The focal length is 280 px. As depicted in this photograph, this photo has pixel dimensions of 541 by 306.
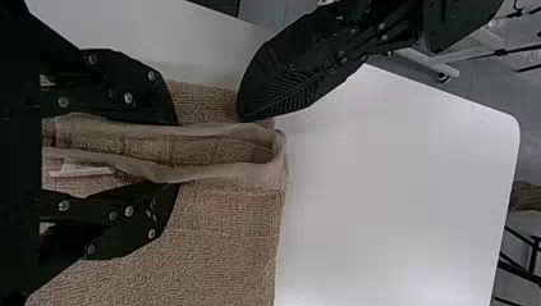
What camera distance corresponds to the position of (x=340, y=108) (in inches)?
10.62

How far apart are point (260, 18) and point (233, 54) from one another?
107.5cm

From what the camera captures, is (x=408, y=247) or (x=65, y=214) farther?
(x=408, y=247)

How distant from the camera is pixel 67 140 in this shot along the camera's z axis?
17.6 cm

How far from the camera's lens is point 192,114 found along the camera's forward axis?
0.206 m

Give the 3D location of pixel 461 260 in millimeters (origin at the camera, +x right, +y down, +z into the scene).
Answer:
(259, 146, 371)

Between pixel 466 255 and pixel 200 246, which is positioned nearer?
pixel 200 246

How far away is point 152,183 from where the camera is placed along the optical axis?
0.577 feet

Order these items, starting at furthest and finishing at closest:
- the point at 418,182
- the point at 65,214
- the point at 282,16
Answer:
1. the point at 282,16
2. the point at 418,182
3. the point at 65,214

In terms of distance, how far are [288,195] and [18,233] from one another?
19.0 cm

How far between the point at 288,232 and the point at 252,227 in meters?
0.053

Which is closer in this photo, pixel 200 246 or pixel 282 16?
pixel 200 246

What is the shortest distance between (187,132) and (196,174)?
0.030m

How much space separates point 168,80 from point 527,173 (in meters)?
2.661

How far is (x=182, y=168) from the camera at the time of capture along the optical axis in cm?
18.8

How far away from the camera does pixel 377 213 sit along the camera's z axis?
301mm

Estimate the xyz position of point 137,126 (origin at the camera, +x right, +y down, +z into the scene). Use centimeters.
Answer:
(-8.5, -1.7, 17.7)

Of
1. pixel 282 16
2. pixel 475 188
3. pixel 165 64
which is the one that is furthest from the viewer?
pixel 282 16

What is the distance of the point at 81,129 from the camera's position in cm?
17.9

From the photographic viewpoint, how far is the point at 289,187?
25.4 cm

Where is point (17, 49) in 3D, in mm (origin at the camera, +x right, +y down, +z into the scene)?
(-84, -34, 92)

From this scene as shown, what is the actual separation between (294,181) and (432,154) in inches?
7.45

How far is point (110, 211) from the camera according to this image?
0.129 meters
